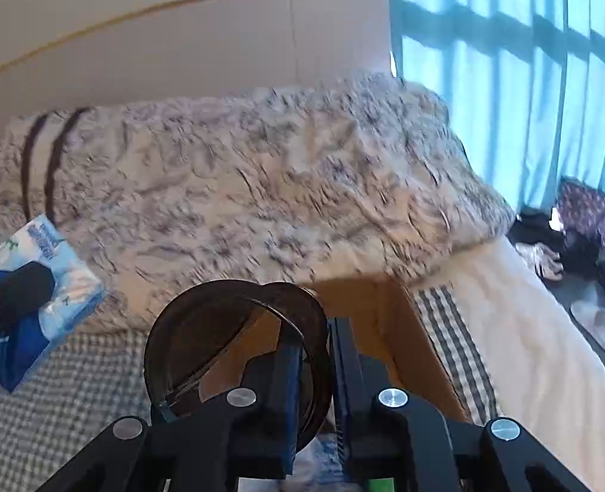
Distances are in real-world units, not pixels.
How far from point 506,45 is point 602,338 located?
119.0 cm

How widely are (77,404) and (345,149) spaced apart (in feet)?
2.143

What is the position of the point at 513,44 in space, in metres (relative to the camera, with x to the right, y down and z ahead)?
(0.837, -0.795, 1.131)

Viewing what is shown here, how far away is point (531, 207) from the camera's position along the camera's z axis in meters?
1.597

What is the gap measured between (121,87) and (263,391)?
1.378m

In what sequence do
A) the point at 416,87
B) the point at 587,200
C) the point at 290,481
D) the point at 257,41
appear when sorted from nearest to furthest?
the point at 290,481 < the point at 416,87 < the point at 257,41 < the point at 587,200

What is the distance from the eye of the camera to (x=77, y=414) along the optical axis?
0.456m

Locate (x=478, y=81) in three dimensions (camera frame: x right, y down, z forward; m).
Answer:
(0.696, -0.650, 1.239)

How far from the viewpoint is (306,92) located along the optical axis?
831 mm

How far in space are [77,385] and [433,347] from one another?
0.551m

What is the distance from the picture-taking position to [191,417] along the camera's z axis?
0.230ft

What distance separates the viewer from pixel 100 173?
793 millimetres

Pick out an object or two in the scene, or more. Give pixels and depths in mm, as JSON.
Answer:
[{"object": "open cardboard box", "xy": [411, 344], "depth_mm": 384}]

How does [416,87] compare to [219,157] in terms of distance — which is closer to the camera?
[219,157]

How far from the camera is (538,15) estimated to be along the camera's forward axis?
3.450 feet

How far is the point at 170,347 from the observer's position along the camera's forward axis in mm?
111

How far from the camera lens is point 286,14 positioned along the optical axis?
1046 mm
